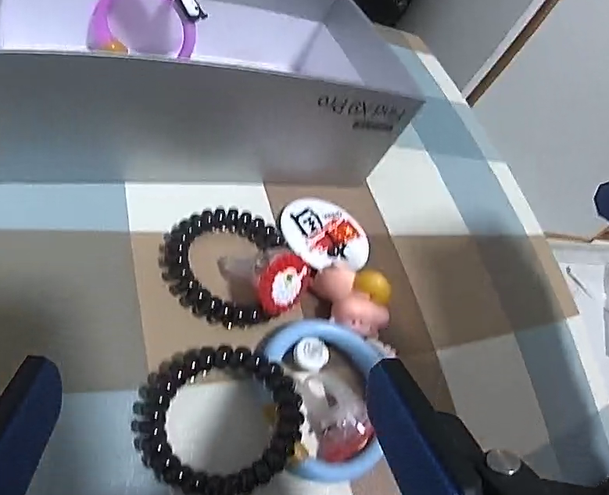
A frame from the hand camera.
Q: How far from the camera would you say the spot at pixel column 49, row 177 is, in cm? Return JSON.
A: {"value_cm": 16.3}
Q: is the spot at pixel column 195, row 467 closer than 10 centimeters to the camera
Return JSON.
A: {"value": false}
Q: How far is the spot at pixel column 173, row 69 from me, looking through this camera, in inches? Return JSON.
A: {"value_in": 5.7}
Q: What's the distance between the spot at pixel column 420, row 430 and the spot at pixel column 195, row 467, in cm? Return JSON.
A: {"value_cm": 8.2}
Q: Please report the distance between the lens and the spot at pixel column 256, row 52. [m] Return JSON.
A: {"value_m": 0.259}
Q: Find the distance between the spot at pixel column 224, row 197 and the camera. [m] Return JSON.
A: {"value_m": 0.202}
